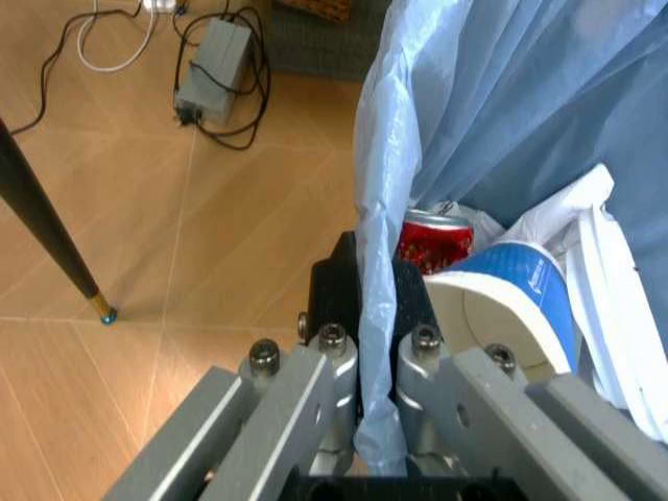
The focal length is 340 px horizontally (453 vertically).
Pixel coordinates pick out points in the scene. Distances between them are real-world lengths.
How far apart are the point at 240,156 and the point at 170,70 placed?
31.7cm

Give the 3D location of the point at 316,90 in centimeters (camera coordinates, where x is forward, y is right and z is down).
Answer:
(102.4, -5.4, -36.3)

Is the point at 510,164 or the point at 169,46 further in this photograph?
the point at 169,46

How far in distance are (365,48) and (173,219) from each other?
63.4cm

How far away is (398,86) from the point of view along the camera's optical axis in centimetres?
10.4

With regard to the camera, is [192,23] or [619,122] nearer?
[619,122]

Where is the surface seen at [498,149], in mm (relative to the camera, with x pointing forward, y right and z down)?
(185, 89, -41)

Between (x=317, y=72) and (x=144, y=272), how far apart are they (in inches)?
25.13

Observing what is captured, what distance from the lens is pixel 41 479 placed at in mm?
649

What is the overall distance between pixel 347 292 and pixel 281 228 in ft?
2.55

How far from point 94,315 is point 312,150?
0.61 m

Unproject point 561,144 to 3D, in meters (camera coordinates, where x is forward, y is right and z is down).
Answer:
(0.180, 0.120, -0.042)

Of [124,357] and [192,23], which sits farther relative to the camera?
[192,23]

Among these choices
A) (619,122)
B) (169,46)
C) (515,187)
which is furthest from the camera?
(169,46)

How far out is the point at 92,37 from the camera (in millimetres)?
1010

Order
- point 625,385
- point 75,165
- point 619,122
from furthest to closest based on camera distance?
point 75,165
point 619,122
point 625,385

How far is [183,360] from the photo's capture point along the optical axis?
74.7cm

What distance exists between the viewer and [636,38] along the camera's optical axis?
0.15 metres

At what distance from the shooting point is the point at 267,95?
998 mm

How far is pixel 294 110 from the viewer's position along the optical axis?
0.99 m

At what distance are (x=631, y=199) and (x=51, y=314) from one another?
0.98 m

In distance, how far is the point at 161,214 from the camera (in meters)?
0.85

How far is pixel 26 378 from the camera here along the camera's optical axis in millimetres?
701
